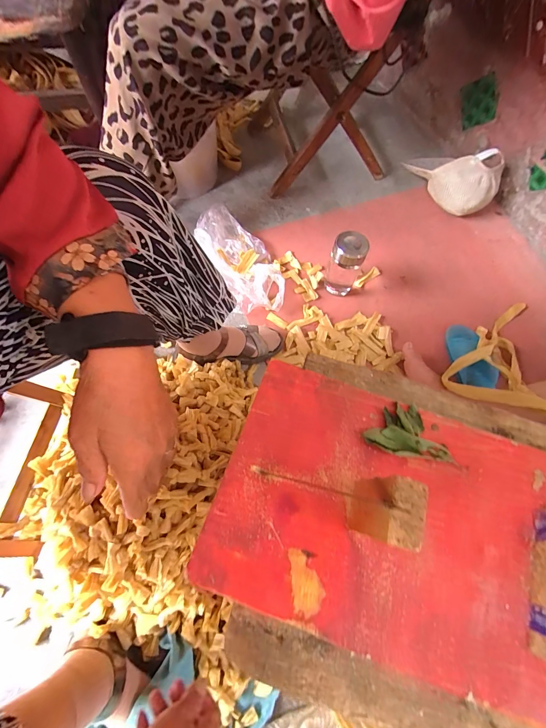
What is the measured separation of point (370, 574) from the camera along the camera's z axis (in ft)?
0.700

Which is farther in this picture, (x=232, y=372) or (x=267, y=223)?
(x=267, y=223)

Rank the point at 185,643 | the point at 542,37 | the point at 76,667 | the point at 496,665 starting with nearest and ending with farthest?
the point at 496,665 → the point at 76,667 → the point at 185,643 → the point at 542,37

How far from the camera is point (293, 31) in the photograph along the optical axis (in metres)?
0.500

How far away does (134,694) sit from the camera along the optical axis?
46.3 centimetres

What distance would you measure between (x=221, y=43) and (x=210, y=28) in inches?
0.89

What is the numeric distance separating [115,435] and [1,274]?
0.191 meters

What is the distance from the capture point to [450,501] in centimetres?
23.3

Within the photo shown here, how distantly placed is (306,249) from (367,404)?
26.67 inches

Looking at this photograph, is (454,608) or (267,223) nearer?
(454,608)

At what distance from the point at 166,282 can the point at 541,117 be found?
1.087 metres

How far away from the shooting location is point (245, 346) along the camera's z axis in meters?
0.702

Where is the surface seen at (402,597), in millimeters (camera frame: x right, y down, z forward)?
(85, 152, 209)

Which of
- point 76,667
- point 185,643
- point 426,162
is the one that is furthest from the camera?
point 426,162

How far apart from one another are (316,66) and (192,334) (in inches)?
21.95

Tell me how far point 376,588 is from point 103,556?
44.2 centimetres

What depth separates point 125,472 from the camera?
0.239m

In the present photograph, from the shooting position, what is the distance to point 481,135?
3.128ft

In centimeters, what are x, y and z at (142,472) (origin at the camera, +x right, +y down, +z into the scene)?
(-10.1, 8.4, 24.8)

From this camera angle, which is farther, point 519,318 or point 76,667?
point 519,318

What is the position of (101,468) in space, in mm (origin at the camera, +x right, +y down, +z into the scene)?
(-132, 80, 246)

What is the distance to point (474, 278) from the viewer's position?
0.839m

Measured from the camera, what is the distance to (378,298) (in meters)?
0.820
